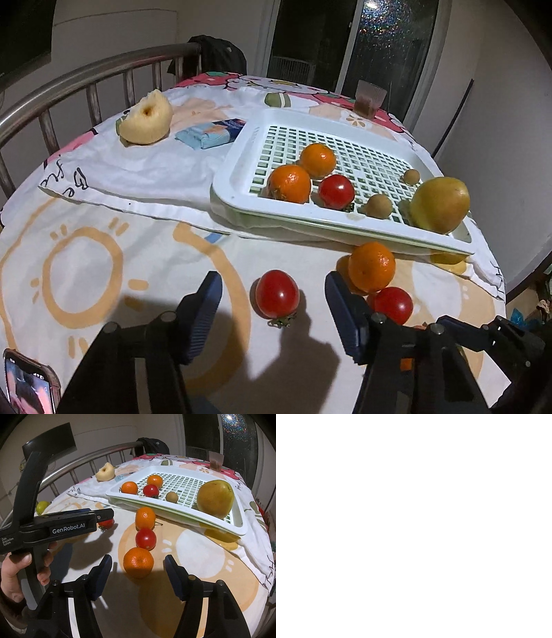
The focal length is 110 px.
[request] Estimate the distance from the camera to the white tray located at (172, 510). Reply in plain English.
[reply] The depth is 15.7 cm.
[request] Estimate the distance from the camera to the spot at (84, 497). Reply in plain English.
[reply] The depth is 31.5 cm.
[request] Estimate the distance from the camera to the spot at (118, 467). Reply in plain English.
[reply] The depth is 48.7 cm.
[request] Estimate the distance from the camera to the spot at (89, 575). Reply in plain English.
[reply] The depth is 7.5 cm.
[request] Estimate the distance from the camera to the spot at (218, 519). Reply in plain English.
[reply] The depth is 12.2 cm.
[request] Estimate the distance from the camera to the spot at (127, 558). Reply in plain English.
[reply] The depth is 11.8 cm.
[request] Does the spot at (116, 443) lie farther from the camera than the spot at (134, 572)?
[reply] Yes.
